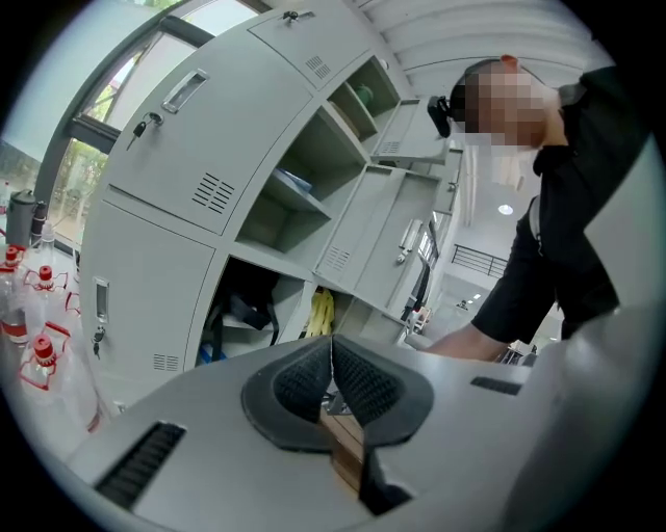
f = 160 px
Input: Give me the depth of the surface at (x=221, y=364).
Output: approx. 6.5 cm
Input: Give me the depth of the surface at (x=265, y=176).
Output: approx. 31.1 cm
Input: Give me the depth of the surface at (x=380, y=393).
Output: approx. 6.3 cm
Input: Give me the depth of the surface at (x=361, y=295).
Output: approx. 41.9 cm
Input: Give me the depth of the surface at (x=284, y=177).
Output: approx. 38.9 cm
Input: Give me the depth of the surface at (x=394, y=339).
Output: approx. 61.8 cm
